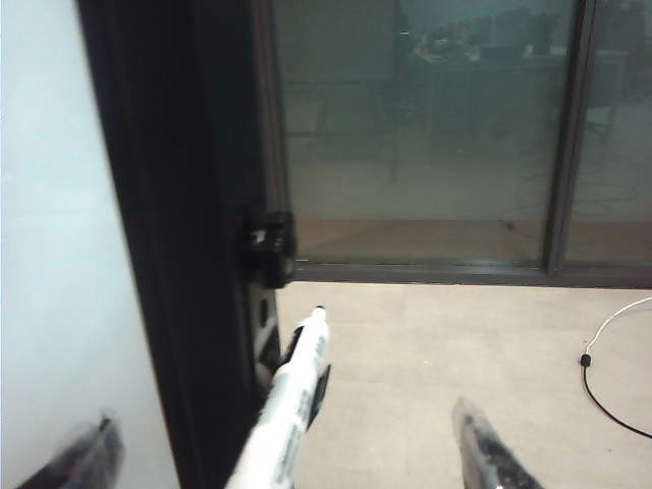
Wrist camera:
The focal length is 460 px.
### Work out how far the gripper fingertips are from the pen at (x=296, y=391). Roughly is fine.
4cm.

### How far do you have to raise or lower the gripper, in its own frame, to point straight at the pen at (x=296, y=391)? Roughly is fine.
3cm down.

